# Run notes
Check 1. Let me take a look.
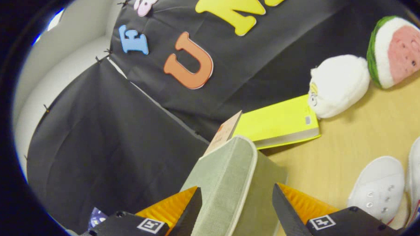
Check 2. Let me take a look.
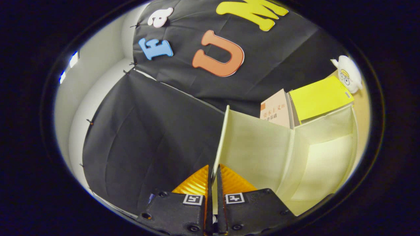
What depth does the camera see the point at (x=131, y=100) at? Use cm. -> The point at (x=131, y=100) appears at a camera distance of 67.9 cm.
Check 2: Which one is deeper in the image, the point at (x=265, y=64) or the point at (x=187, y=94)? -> Of the point at (x=187, y=94) and the point at (x=265, y=64), the one farther from the camera is the point at (x=187, y=94).
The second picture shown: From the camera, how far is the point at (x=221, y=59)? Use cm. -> The point at (x=221, y=59) sits 51.9 cm from the camera.
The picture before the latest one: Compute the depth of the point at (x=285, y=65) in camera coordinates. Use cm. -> The z-distance from the camera to the point at (x=285, y=65) is 51.1 cm.
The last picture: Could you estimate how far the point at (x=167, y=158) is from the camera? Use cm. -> The depth of the point at (x=167, y=158) is 65.2 cm.
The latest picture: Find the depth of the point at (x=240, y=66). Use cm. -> From the lens, the point at (x=240, y=66) is about 51.4 cm away.
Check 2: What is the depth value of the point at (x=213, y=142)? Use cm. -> From the look of it, the point at (x=213, y=142) is 74.9 cm from the camera.
